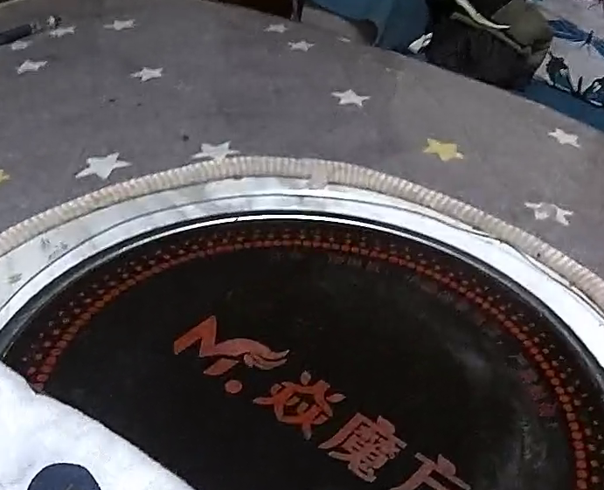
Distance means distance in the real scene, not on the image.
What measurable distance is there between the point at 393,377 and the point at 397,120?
22.0cm

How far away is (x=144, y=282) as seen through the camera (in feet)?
0.848

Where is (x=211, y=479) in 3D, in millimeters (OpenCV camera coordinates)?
(-26, 71, 186)

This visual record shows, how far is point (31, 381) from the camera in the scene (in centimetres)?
20.8

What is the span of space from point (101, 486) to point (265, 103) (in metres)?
0.306

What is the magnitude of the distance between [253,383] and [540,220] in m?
0.186

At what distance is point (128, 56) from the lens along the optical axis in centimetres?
47.9

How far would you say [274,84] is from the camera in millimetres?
442

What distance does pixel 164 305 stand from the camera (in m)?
0.249

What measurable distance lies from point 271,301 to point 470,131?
8.50 inches

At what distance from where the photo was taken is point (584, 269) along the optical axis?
0.291 metres

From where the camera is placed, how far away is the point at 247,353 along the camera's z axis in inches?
9.13

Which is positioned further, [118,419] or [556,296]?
[556,296]

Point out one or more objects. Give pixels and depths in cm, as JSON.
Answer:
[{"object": "round black hotplate inset", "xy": [375, 369], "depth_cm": 23.0}]

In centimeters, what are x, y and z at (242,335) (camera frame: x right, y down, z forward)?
(-2.2, 3.4, 23.9)

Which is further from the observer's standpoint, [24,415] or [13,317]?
[13,317]

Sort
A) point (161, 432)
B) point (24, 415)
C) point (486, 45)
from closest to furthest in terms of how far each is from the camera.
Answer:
1. point (24, 415)
2. point (161, 432)
3. point (486, 45)

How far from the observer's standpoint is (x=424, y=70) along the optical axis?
0.495 metres
